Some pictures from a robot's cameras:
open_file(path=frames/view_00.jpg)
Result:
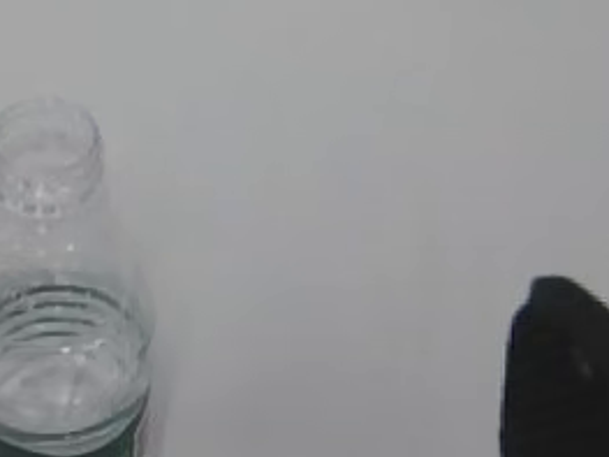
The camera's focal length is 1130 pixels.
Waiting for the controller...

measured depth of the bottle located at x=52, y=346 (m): 0.316
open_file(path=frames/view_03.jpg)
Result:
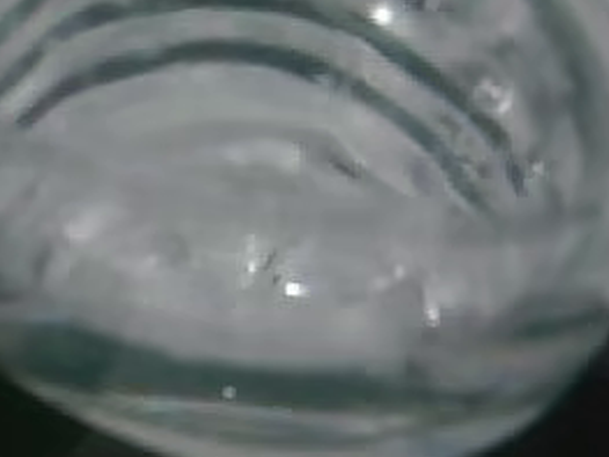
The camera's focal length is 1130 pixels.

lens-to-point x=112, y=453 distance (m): 0.074
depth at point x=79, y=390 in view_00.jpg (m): 0.323
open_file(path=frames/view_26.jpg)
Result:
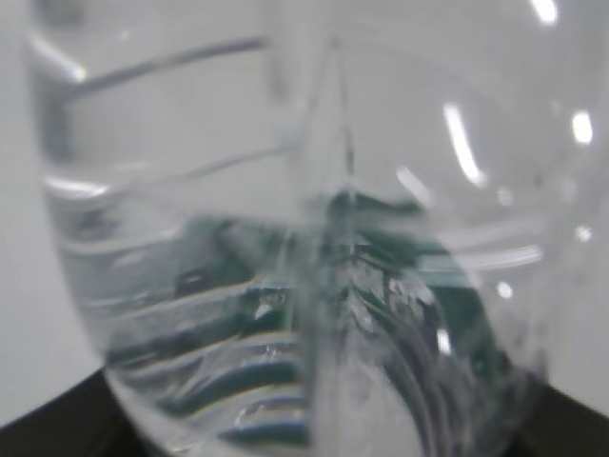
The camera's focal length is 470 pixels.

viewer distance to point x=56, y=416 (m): 0.069
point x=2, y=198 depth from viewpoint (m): 0.292
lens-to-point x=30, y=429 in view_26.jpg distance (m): 0.065
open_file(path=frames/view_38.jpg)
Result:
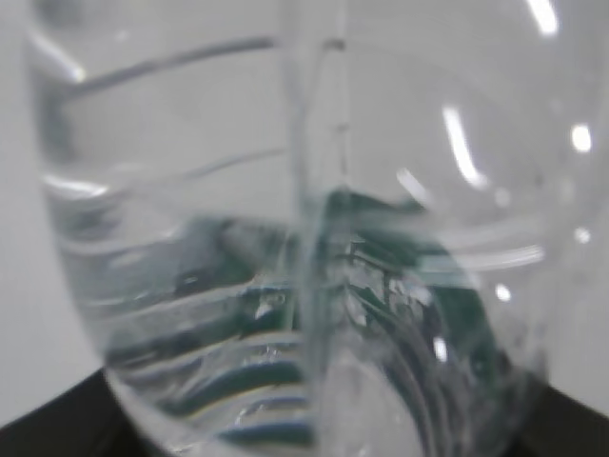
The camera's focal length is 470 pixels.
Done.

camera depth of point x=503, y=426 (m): 0.067
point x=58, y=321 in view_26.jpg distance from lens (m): 0.338
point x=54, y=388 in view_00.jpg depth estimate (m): 0.321
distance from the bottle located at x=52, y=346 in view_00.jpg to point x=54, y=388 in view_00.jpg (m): 0.013
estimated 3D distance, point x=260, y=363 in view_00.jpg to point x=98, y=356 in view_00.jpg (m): 0.136
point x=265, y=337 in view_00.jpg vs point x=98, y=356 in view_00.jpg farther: point x=265, y=337 in view_00.jpg
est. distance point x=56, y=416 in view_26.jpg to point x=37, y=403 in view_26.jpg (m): 0.298
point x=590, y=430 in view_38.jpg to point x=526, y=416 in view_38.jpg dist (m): 0.008
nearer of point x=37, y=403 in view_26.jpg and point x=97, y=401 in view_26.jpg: point x=97, y=401 in view_26.jpg
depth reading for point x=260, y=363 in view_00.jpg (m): 0.450
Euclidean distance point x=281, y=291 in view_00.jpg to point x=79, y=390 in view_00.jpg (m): 0.160
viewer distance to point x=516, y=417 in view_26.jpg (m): 0.068
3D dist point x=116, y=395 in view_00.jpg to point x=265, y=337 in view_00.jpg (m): 0.134
